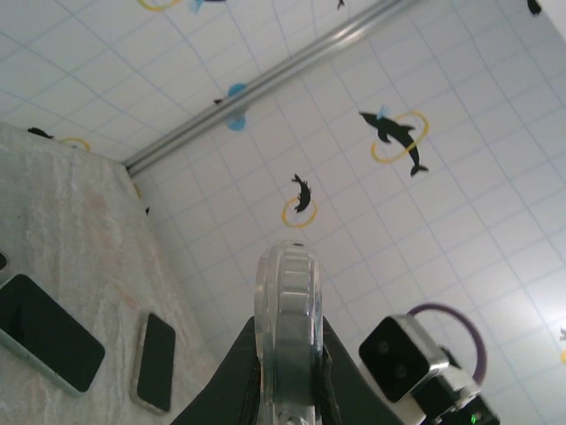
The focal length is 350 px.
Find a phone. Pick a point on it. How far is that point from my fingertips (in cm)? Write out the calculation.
Where the fingertips would meet: pixel (286, 333), depth ≈ 9.6 cm
Phone: pixel (38, 329), depth ≈ 37.6 cm
Forward = object depth - fingertip depth = 37.6 - 9.6 = 28.0 cm
Right of the fingertips ≈ -26.9 cm
Down from the fingertips ≈ 9.4 cm
Total distance = √(forward² + right² + down²) = √(28.0² + (-26.9)² + 9.4²) = 39.9 cm
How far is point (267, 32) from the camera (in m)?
0.649
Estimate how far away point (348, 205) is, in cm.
75.5
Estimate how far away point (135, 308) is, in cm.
56.2
